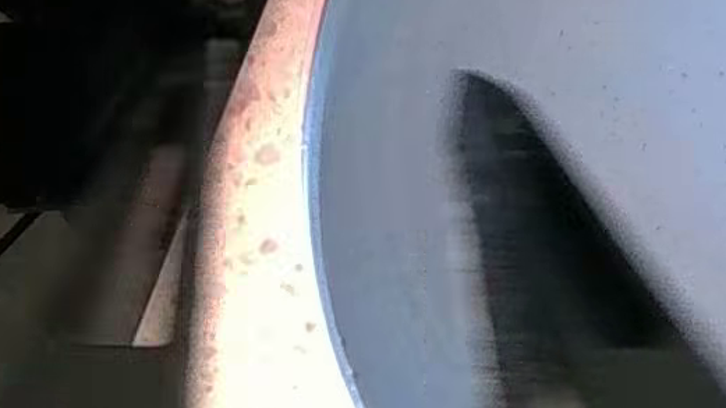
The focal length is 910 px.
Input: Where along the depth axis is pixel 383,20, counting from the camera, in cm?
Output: Approx. 14.0 cm
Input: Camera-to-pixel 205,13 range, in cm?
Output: Approx. 15.7 cm
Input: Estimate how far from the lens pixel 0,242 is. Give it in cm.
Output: Approx. 15.5 cm
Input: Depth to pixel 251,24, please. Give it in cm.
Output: Approx. 16.0 cm
